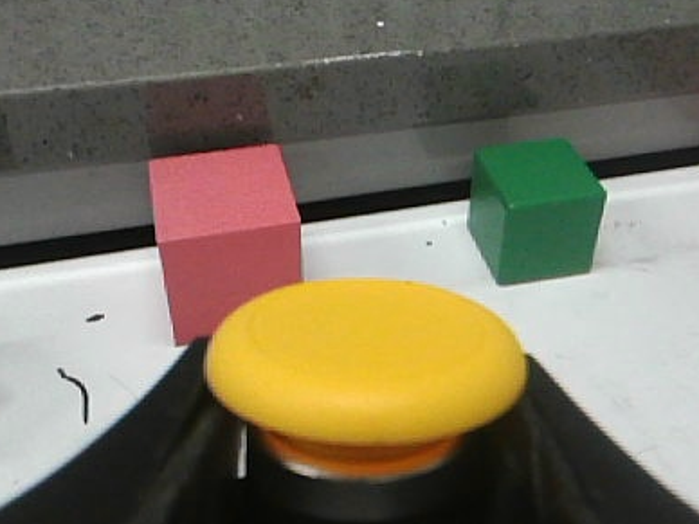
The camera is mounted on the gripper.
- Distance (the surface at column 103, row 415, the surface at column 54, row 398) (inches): 0.9
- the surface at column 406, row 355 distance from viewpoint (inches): 4.0
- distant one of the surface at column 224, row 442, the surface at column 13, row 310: surface at column 13, row 310
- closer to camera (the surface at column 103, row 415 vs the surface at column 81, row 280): surface at column 103, row 415
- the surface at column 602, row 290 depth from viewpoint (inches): 16.6
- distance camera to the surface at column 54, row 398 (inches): 14.7
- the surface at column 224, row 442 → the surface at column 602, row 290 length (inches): 13.7
